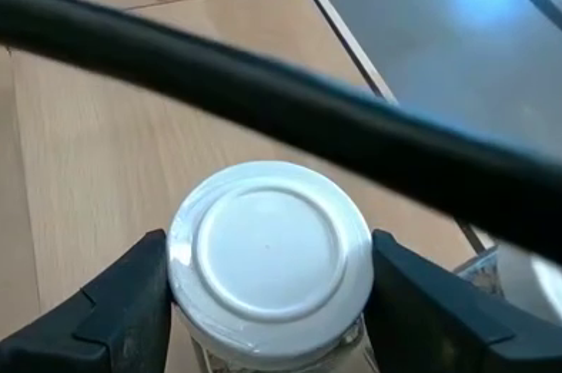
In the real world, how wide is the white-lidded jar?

4.1 centimeters.

